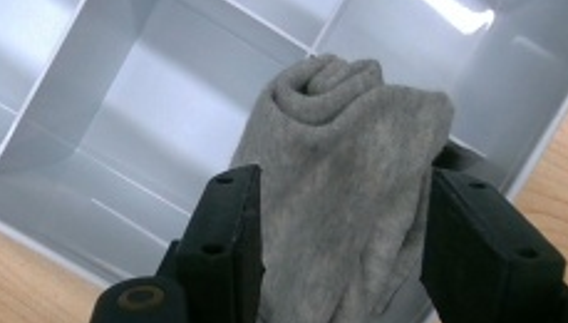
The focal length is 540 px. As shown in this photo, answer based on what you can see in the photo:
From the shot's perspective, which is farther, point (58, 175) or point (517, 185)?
point (58, 175)

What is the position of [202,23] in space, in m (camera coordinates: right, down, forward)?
(-0.031, -0.052, 0.208)

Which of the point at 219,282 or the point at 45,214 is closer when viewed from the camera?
the point at 219,282

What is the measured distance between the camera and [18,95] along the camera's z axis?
8.24 inches

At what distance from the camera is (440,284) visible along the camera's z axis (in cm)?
9.6

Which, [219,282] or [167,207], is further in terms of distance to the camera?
[167,207]

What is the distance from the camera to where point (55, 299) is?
213 mm

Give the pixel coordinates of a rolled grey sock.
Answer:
(346, 130)

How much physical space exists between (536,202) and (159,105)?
154 mm

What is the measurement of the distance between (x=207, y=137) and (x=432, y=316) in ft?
0.371

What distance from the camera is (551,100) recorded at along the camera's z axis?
13.8 cm

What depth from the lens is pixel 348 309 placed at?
5.62 inches

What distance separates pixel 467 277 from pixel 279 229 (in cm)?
6.3

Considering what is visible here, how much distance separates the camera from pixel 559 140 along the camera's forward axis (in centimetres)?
21.2

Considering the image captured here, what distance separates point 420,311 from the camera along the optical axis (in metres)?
0.138

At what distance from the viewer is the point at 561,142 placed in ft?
0.695

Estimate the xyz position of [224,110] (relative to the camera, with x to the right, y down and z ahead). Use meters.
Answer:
(-0.023, -0.019, 0.210)

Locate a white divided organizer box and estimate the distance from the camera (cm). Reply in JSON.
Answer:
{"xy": [83, 83], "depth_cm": 18.5}

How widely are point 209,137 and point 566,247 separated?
0.150m
